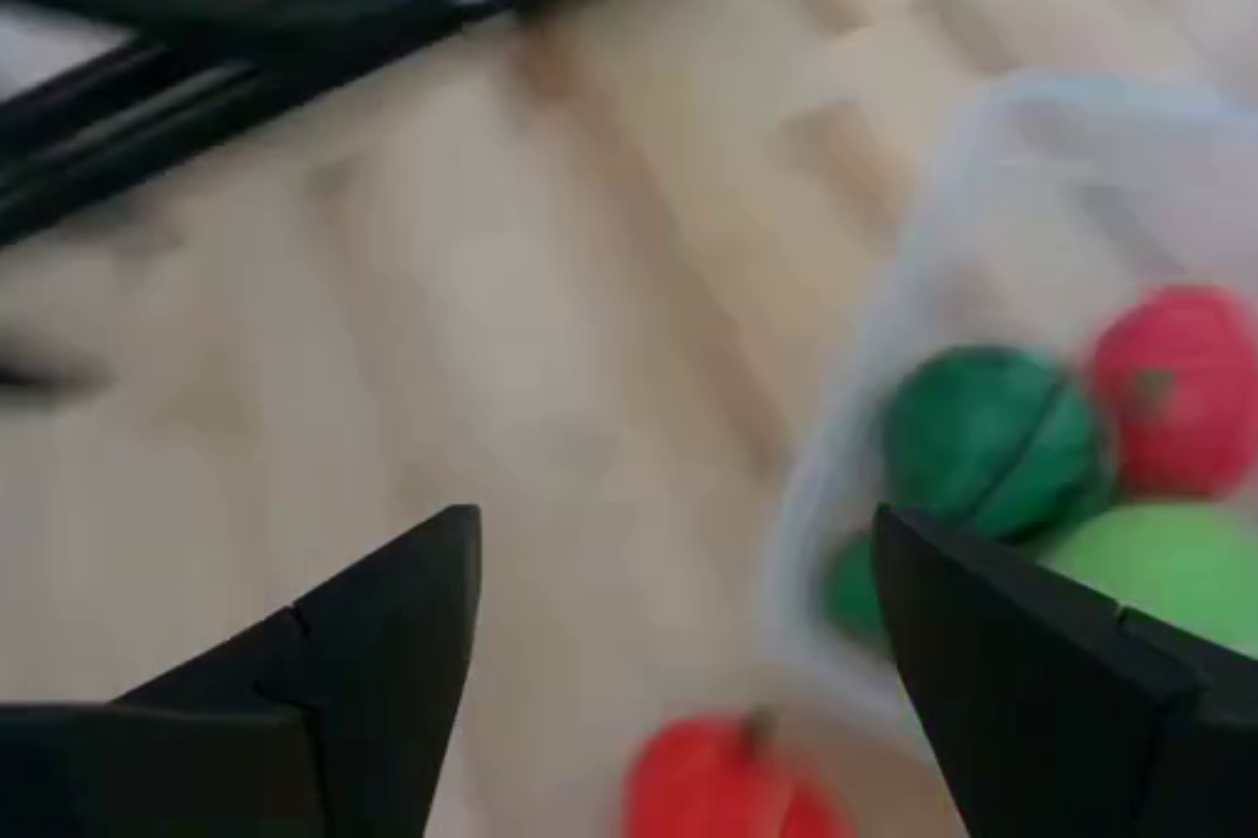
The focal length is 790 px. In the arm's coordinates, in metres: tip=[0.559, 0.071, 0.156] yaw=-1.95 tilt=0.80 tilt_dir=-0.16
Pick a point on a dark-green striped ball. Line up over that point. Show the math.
Dark-green striped ball: at (992, 443)
Where the gripper would land: (758, 656)
Offset right in the picture ~ 0.065 m
Offset up in the picture ~ 0.044 m
Picture right, in the arm's axes = (cos(yaw), sin(yaw)) = (cos(-1.95), sin(-1.95)) = (-0.370, -0.929)
Picture up, in the arm's axes = (-sin(yaw), cos(yaw)) = (0.929, -0.370)
Move = offset right * picture right + offset up * picture up = 0.065 * (-0.370, -0.929) + 0.044 * (0.929, -0.370) = (0.017, -0.077) m
New position = tip + move = (0.559, 0.071) + (0.017, -0.077) = (0.576, -0.006) m
Distance to move = sqrt(0.017**2 + (-0.077)**2) = 0.079 m
Lined up before moving (within 0.02 m)? 0.079 >= 0.02, so no
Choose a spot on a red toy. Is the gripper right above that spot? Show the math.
Red toy: at (1190, 391)
Where the gripper would land: (758, 656)
Offset right in the picture ~ 0.122 m
Offset up in the picture ~ 0.061 m
Picture right, in the arm's axes = (cos(yaw), sin(yaw)) = (cos(-1.95), sin(-1.95)) = (-0.370, -0.929)
Picture up, in the arm's axes = (-sin(yaw), cos(yaw)) = (0.929, -0.370)
Move = offset right * picture right + offset up * picture up = 0.122 * (-0.370, -0.929) + 0.061 * (0.929, -0.370) = (0.012, -0.136) m
New position = tip + move = (0.559, 0.071) + (0.012, -0.136) = (0.571, -0.065) m
Distance to move = sqrt(0.012**2 + (-0.136)**2) = 0.137 m
Lined up (within 0.02 m)? 0.137 >= 0.02, so no
